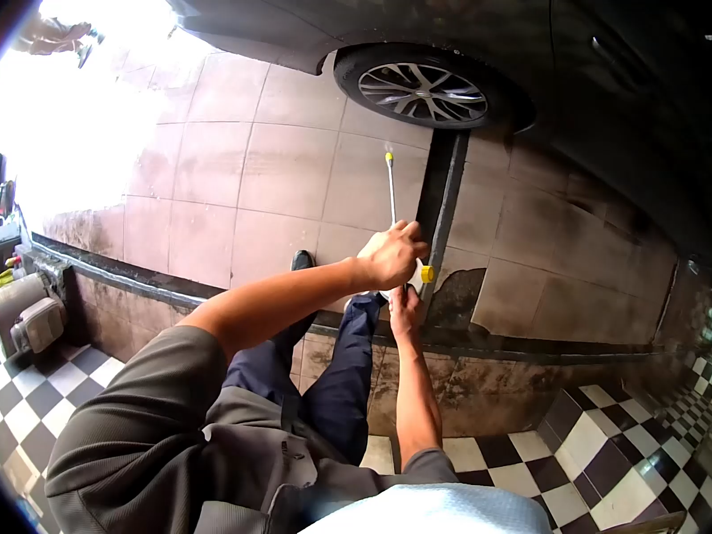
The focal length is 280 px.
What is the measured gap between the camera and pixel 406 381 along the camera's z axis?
47.1 centimetres

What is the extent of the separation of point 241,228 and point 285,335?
0.662 metres

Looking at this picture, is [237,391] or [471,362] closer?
[237,391]

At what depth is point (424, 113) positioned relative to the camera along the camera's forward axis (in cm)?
99.8

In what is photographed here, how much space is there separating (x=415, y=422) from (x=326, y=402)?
254 millimetres

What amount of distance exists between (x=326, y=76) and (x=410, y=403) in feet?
4.022

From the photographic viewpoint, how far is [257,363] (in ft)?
1.770

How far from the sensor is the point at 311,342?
1234 millimetres

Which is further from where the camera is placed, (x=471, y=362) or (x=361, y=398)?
(x=471, y=362)

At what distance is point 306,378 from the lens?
51.24 inches

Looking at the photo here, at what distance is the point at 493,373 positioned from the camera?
1285 mm

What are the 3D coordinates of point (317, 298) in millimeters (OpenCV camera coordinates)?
(-50, 41, 349)

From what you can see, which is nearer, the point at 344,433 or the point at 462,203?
the point at 344,433

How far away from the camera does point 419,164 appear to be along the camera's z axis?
3.473 feet

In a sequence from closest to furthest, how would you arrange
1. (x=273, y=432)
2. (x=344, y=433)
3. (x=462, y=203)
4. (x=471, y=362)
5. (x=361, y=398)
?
(x=273, y=432), (x=344, y=433), (x=361, y=398), (x=462, y=203), (x=471, y=362)

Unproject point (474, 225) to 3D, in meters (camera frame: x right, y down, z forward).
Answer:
(0.512, -0.184, 1.106)

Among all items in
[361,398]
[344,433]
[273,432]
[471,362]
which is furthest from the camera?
[471,362]

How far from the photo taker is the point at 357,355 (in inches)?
29.52

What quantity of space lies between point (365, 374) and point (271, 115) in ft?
3.483

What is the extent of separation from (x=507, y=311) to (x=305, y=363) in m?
1.031

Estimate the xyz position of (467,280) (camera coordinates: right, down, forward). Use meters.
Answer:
(0.508, 0.060, 1.179)

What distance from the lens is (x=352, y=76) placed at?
970mm

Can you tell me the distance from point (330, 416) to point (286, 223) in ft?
2.641
